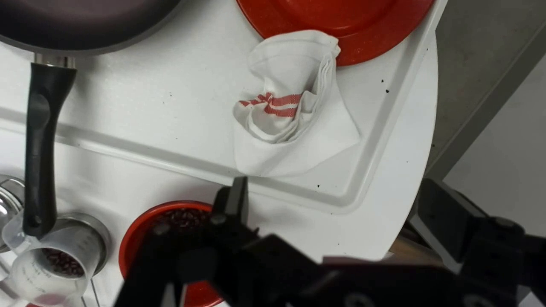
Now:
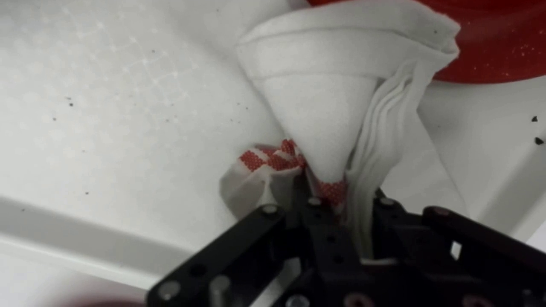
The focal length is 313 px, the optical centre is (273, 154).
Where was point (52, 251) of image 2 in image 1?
[165, 163]
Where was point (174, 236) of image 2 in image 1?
[218, 158]
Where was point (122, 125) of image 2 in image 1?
[193, 102]
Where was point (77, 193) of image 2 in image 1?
[172, 138]
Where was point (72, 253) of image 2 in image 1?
[173, 163]
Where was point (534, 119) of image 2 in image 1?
[382, 81]
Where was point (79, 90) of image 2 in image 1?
[174, 87]
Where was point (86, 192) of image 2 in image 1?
[176, 138]
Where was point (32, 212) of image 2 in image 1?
[152, 148]
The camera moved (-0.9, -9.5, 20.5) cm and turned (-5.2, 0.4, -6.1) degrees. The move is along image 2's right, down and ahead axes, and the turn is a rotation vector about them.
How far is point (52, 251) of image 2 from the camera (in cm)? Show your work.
Same point in image 1: (165, 163)
Lens distortion: small
With the camera's turn undone = (165, 163) rotated by (5.2, -0.4, 6.1) degrees = (163, 123)
Disparity in y = 123 − 251 = -128 px
Pixels from centre = 123 − 154 = -31 px
Depth = (focal length × move down − pixels from centre × move ahead) / disparity = (313 × (-9.5) − (-31) × 20.5) / (-128) = (-2973.5 − (-635.5)) / (-128) = -2338 / (-128) = 18.3 cm
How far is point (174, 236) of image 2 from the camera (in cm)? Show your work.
Same point in image 1: (218, 158)
Lens distortion: small
With the camera's turn undone = (218, 158) rotated by (5.2, -0.4, 6.1) degrees = (217, 124)
Disparity in y = 124 − 236 = -112 px
Pixels from centre = 124 − 154 = -30 px
Depth = (focal length × move down − pixels from centre × move ahead) / disparity = (313 × (-9.5) − (-30) × 20.5) / (-112) = (-2973.5 − (-615)) / (-112) = -2358.5 / (-112) = 21.1 cm
